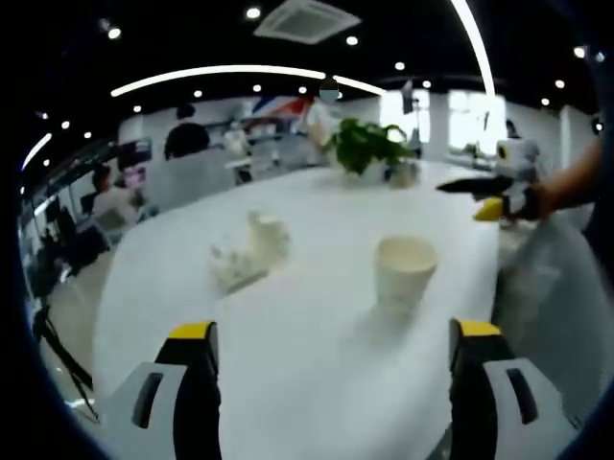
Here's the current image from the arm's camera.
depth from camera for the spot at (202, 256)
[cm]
about 41 centimetres

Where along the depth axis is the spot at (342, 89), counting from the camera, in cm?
about 507 centimetres

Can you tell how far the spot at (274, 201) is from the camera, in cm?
about 74 centimetres

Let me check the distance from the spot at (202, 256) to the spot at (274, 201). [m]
about 0.38 metres

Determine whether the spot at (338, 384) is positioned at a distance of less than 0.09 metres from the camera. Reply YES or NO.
NO

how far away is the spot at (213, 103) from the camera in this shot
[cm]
about 368 centimetres

